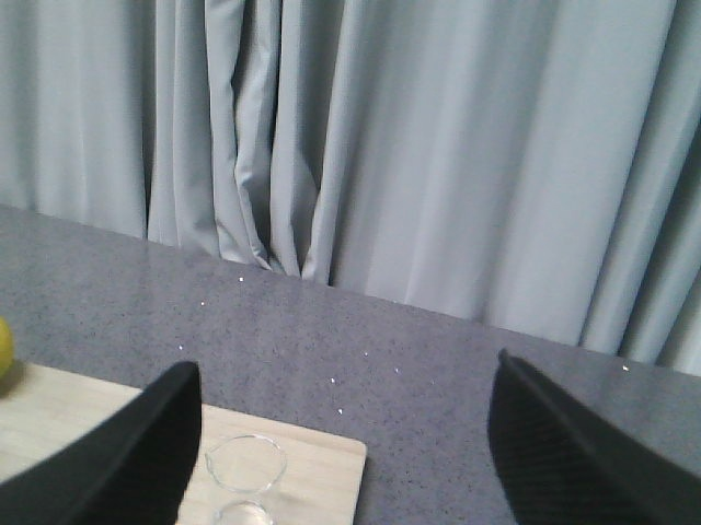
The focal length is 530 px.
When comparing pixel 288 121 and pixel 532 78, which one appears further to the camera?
pixel 288 121

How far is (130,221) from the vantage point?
80.5 cm

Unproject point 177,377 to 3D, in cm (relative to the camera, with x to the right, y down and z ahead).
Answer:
(-3.4, 2.4, 10.3)

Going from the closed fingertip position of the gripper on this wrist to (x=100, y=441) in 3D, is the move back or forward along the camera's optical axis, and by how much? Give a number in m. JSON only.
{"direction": "back", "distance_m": 0.036}

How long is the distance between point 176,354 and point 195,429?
476 millimetres

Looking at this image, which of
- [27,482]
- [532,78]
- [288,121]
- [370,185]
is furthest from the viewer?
[370,185]

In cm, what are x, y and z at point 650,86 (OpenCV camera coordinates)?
(32.1, -17.8, 58.7)

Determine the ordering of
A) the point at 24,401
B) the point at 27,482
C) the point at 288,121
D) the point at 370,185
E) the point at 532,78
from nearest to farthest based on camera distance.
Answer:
the point at 27,482 → the point at 24,401 → the point at 532,78 → the point at 288,121 → the point at 370,185

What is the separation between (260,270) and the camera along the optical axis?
76.9cm

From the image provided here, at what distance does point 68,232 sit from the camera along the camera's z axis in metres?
0.787

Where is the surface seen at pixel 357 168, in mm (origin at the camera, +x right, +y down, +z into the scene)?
(4, -110, 719)

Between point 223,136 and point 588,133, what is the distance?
0.447 metres

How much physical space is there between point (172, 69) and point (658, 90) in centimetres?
58.3

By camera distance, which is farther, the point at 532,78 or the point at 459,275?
the point at 459,275

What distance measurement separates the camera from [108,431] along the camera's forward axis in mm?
84

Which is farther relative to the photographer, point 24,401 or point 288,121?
point 288,121

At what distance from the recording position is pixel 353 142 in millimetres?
698

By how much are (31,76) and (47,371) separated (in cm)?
52.3

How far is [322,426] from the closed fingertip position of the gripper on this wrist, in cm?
39.4

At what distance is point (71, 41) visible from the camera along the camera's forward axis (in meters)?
0.755

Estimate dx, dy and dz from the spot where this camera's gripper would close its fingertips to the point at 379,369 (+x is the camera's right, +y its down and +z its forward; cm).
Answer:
(2.7, 9.8, 46.9)

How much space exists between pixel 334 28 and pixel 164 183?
320 millimetres

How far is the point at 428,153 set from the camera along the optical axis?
2.239 ft

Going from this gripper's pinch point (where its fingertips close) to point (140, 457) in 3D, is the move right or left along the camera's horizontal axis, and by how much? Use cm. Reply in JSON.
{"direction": "left", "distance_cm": 3.4}

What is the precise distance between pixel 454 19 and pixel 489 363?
0.401m

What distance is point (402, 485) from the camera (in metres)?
0.439

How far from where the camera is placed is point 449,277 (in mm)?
719
